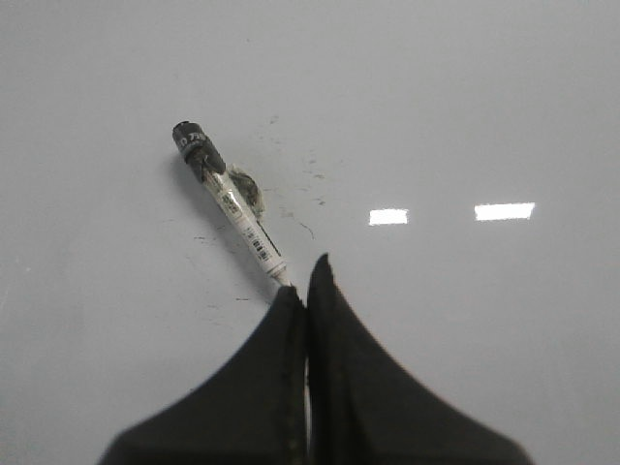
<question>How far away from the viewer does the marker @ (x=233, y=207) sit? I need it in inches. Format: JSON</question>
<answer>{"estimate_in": 11.9}</answer>
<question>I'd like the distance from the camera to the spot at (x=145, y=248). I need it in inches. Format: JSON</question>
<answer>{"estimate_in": 12.8}</answer>
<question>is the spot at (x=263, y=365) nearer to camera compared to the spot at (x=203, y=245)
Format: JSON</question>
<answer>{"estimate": true}</answer>
